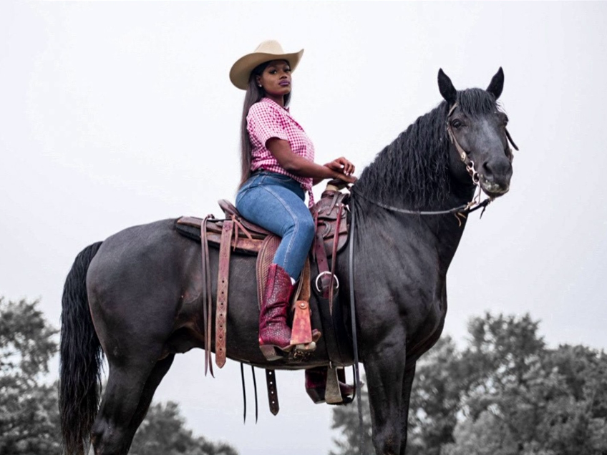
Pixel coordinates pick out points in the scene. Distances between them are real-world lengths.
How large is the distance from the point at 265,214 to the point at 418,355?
1282mm

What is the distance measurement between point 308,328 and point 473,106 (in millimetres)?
1605

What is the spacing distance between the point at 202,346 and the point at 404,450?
4.62 ft

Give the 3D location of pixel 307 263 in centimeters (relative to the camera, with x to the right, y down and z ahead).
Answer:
(2, 22, 510)

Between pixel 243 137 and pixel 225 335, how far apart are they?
1296mm

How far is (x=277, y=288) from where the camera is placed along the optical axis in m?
4.88

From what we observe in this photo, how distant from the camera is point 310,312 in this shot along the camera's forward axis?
16.5 ft

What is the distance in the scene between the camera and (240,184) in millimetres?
5477

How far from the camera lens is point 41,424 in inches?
348

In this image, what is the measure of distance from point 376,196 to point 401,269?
56cm

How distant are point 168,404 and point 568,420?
428cm

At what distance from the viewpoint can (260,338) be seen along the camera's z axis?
491 cm

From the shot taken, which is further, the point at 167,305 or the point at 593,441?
the point at 593,441

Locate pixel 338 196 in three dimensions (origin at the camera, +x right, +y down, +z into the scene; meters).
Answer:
(0.22, -0.20, 5.45)

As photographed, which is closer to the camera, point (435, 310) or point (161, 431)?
point (435, 310)

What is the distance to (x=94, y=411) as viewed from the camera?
5380 millimetres

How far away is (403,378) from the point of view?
5.18 m

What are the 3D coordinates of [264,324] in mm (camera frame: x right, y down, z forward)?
(-225, 559, 4895)

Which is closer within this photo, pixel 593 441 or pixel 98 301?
pixel 98 301

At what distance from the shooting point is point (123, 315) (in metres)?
5.06

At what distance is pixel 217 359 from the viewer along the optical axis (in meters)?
5.15
